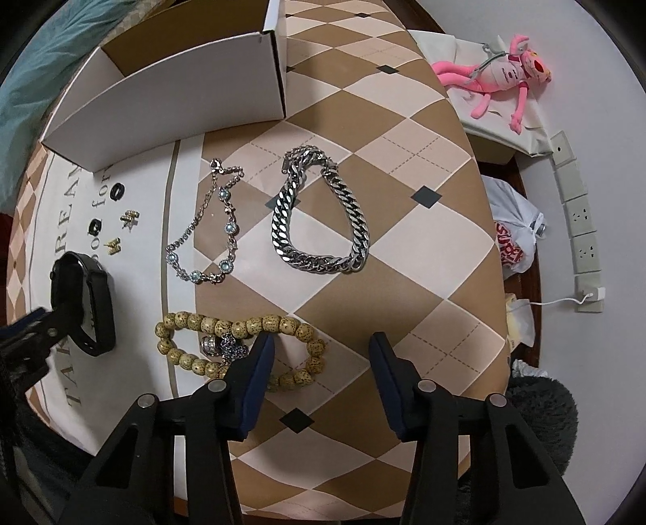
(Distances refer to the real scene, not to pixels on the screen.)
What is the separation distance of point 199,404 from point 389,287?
100 mm

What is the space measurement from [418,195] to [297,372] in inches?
4.56

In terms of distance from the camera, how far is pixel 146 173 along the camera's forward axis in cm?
13.2

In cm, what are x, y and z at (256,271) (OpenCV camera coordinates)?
(-3.4, -0.1, 12.7)

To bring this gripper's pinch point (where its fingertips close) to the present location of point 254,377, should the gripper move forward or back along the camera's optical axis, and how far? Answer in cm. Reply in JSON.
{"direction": "back", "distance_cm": 4.6}

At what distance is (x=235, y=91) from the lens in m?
0.103

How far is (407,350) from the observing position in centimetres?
11.6

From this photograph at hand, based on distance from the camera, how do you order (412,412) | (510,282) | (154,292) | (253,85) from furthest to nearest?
(510,282)
(154,292)
(253,85)
(412,412)

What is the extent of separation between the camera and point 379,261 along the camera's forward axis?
12.5 cm

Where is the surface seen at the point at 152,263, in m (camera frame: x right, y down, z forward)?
(-0.103, -0.007, 0.127)

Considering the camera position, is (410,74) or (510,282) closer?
(410,74)

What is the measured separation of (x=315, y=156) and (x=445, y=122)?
0.323 feet

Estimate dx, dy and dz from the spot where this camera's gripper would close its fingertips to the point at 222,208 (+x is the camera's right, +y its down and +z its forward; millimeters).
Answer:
(-57, -74, 1)

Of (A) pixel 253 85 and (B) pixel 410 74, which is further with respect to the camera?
(B) pixel 410 74

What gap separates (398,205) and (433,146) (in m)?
0.053

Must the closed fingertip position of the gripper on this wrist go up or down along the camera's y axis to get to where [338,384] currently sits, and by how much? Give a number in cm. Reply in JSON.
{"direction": "down", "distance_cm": 1.9}

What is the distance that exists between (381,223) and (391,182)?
0.087 ft

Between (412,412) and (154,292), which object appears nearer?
(412,412)

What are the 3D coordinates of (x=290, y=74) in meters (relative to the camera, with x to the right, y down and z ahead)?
(-0.023, -0.149, 0.140)

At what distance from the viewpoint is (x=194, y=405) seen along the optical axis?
2.48 inches

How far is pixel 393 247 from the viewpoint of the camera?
0.126 m

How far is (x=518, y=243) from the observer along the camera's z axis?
0.382 meters

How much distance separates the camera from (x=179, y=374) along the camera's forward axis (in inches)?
4.75

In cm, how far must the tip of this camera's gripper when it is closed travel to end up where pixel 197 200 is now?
11.0

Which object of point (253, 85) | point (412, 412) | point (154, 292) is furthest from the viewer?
point (154, 292)

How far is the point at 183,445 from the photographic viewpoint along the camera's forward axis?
115mm
